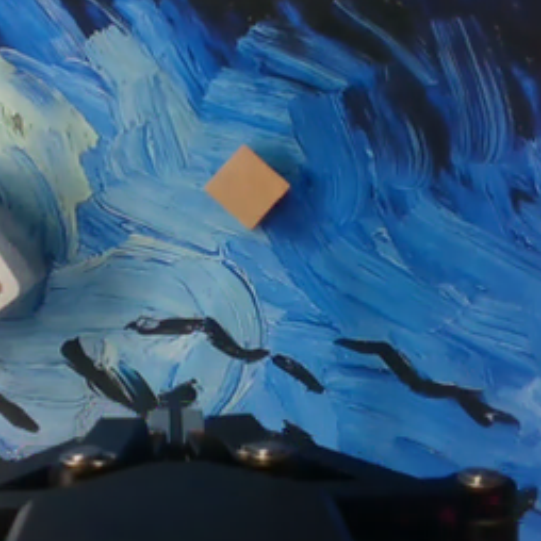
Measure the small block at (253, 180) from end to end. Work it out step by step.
True size ≈ 2.9 cm
Endpoints: (226, 210), (268, 164)
Size in the image = √((268 - 226)² + (210 - 164)²) = 62 px
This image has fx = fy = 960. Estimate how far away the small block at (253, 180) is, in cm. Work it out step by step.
Distance from the camera = focal length × true size / size in the image = 960 × 2.9 / 62 = 44.9 cm
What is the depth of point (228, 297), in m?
0.479
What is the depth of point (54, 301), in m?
0.480
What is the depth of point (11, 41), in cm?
48.1
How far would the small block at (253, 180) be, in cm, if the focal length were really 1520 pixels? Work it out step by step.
Distance from the camera = focal length × true size / size in the image = 1520 × 2.9 / 62 = 71.1 cm
